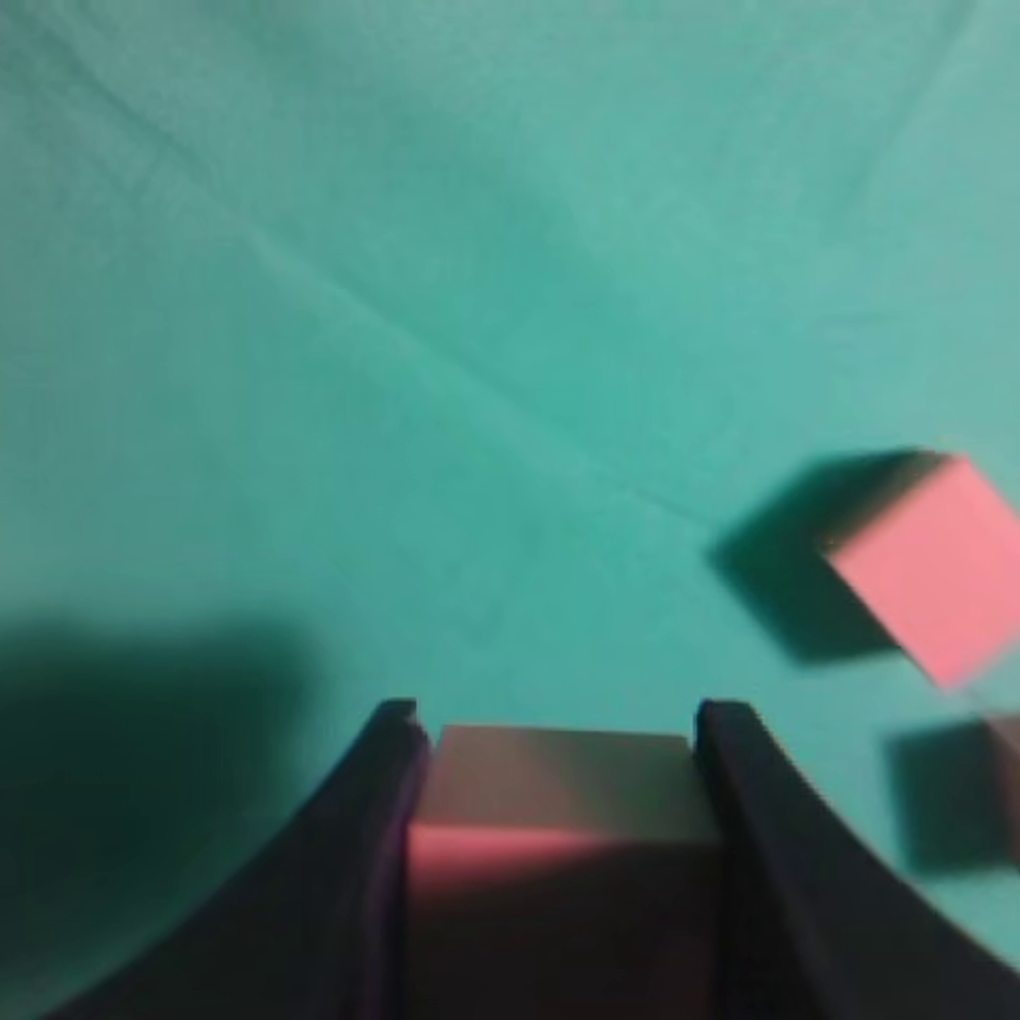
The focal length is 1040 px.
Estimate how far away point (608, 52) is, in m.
0.217
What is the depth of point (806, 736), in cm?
21.9
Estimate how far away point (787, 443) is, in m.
0.217
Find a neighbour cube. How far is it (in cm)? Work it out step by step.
Pixel: (946, 564)
Edge pixels: (882, 622), (1011, 508)
Size in pixels = √((1011 − 882)² + (622 − 508)²) = 172 px
Actual size ≈ 3.0 cm
Depth = focal length × actual size ÷ size in pixels = 1040 × 3.0 ÷ 172 = 18.1 cm
